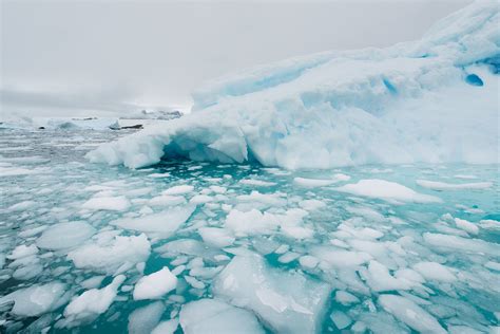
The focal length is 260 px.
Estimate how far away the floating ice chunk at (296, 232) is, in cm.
197.5
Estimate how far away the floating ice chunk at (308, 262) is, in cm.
158.3
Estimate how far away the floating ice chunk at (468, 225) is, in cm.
202.3
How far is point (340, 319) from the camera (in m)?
1.143
